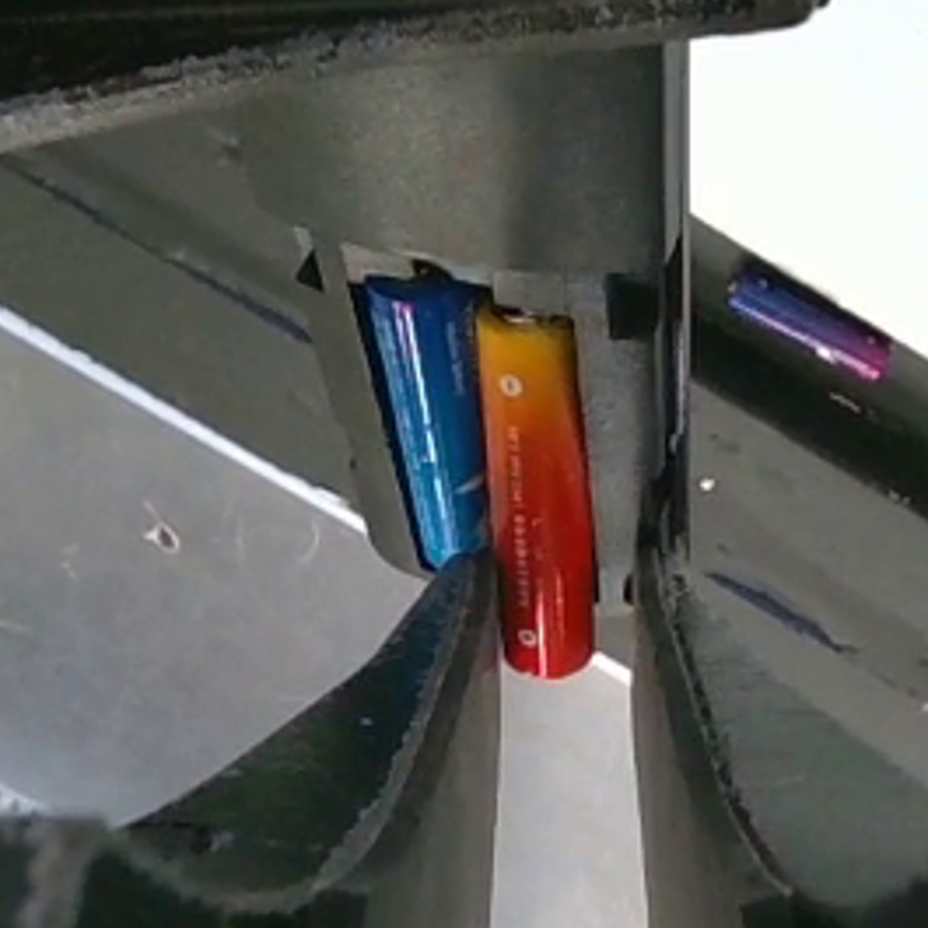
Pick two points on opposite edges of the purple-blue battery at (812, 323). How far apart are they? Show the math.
Actual size ≈ 4.4 cm
Edge pixels: (736, 281), (889, 366)
Size in the image = sqrt((889 - 736)^2 + (366 - 281)^2) = 175 px
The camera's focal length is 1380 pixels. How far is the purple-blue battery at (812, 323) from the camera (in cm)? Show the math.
Distance from the camera = focal length * actual size / size in the image = 1380 * 4.4 / 175 = 34.7 cm
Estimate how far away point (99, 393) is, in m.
0.430
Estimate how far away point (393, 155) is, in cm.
11.1
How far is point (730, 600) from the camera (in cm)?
40.3
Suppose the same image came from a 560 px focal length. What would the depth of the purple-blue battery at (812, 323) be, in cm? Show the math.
Distance from the camera = focal length * actual size / size in the image = 560 * 4.4 / 175 = 14.1 cm
